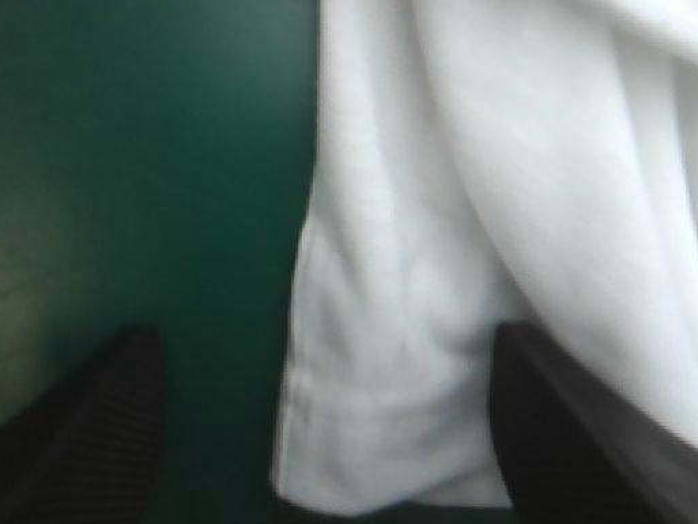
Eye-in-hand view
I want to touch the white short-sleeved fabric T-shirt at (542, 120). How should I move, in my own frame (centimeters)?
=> right: 3, up: 4, forward: 1
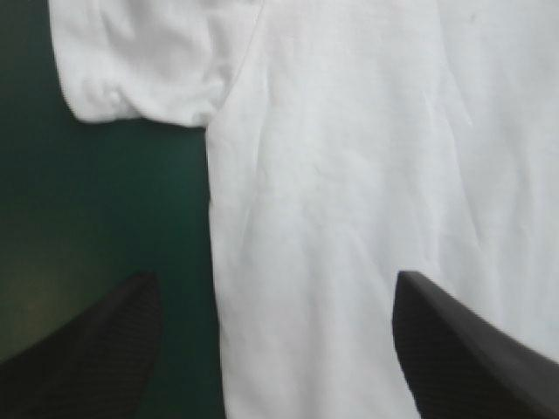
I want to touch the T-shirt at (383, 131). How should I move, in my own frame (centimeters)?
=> right: 5, up: 2, forward: 10
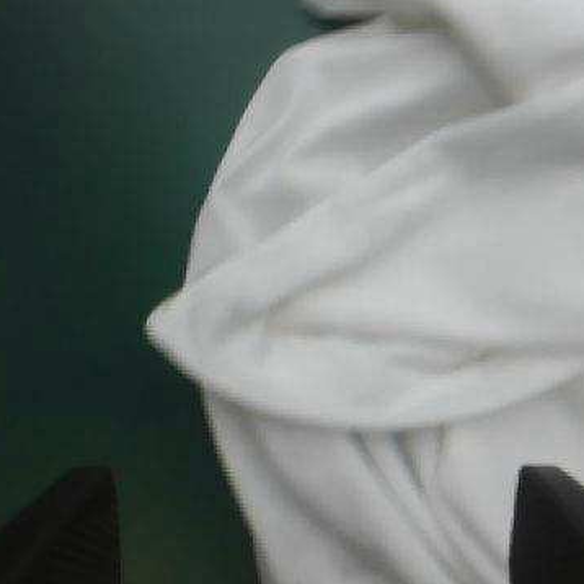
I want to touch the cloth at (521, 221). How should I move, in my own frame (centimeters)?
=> right: 7, up: 0, forward: 17
